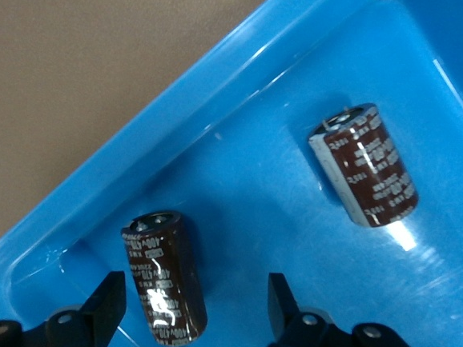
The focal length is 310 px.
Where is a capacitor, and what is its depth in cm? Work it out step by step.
Position in the image: (356, 152)
Edge pixels: (337, 114), (390, 222)
Size in pixels = √((390 − 337)² + (222 − 114)²) = 120 px
True size ≈ 5.0 cm
Depth = focal length × true size / size in pixels = 310 × 5.0 / 120 = 12.9 cm
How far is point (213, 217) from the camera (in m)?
0.159
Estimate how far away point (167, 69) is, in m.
0.145
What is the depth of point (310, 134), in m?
0.144
